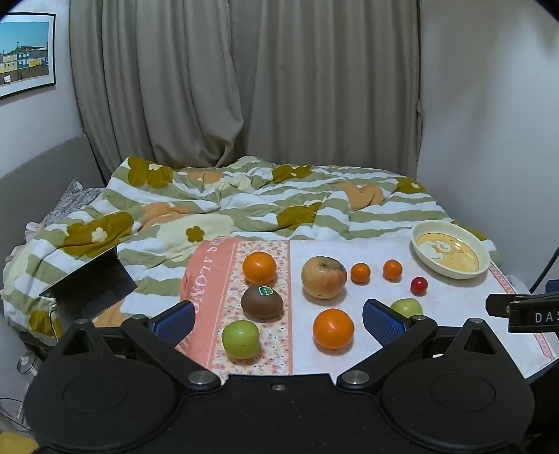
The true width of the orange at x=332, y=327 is six centimetres.
